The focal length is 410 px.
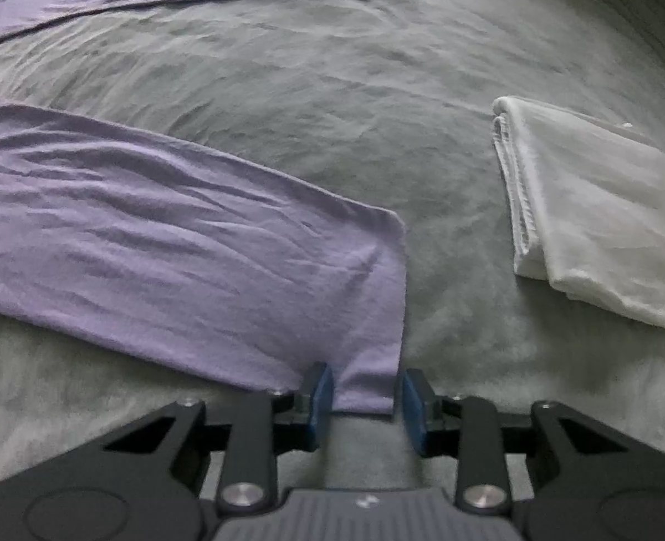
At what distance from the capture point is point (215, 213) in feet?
0.607

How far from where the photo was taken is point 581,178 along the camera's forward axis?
20.9cm

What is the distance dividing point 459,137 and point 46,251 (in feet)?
0.786

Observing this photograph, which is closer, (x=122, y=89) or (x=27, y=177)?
(x=27, y=177)

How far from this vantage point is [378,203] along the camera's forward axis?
203mm

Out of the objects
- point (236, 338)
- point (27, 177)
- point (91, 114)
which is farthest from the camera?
point (91, 114)

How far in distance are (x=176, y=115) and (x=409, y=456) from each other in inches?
8.39

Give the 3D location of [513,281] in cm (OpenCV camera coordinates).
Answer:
(8.9, 0.5, 19.0)

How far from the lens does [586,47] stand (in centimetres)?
36.8

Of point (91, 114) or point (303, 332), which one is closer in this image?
point (303, 332)

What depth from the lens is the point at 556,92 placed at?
30.0 centimetres

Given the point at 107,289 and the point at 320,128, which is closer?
the point at 107,289

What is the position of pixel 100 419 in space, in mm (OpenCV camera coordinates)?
(-91, 56, 134)

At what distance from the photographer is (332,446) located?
0.143m

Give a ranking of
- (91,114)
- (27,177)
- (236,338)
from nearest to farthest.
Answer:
(236,338), (27,177), (91,114)

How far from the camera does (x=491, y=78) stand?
0.288 meters

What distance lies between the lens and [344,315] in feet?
0.556

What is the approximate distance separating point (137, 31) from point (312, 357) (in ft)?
0.953

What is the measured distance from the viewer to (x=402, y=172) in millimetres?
216

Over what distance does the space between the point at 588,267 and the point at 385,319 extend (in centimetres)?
10.0

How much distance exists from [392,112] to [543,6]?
39.2 cm

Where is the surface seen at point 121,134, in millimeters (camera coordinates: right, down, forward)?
(-119, -76, 201)

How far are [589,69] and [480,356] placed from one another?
369 mm
